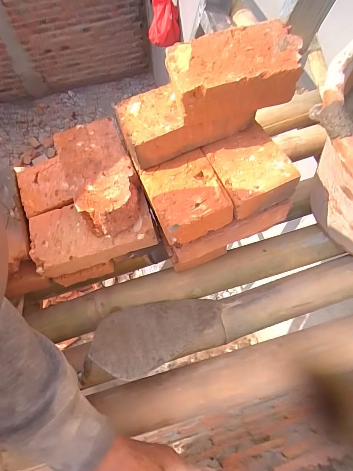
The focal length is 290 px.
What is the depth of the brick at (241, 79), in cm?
30.1
